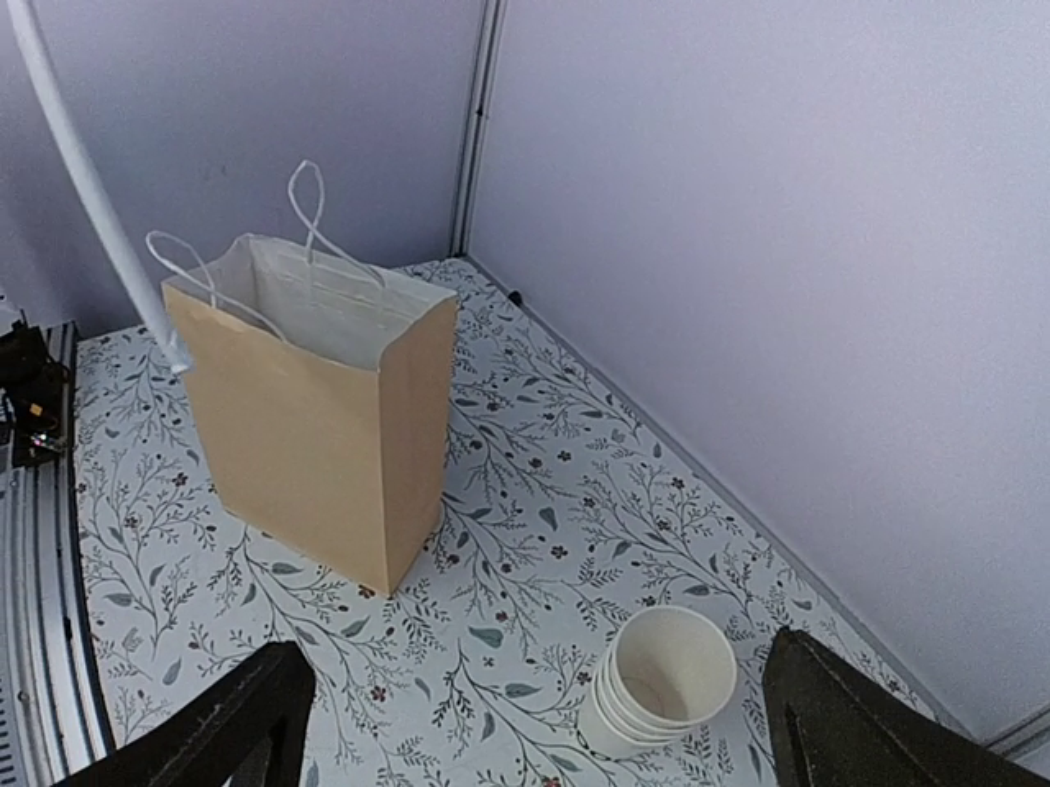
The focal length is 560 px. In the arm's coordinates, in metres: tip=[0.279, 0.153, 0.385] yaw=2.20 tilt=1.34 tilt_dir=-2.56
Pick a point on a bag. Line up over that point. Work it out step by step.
Bag: at (319, 381)
Going straight down, the gripper lands: below the picture
Gap right in the picture ≈ -0.113 m
Gap up in the picture ≈ 0.229 m
Picture right, in the arm's axes = (cos(yaw), sin(yaw)) = (cos(2.20), sin(2.20)) = (-0.589, 0.808)
Picture up, in the arm's axes = (-sin(yaw), cos(yaw)) = (-0.808, -0.589)
Move = gap right × picture right + gap up × picture up = -0.113 × (-0.589, 0.808) + 0.229 × (-0.808, -0.589) = (-0.118, -0.226) m
Target = tip + move = (0.279, 0.153) + (-0.118, -0.226) = (0.161, -0.073) m
Length of the move = √((-0.118)² + (-0.226)²) = 0.255 m
Lined up already (within 0.02 m)? 0.255 ≥ 0.02, so no
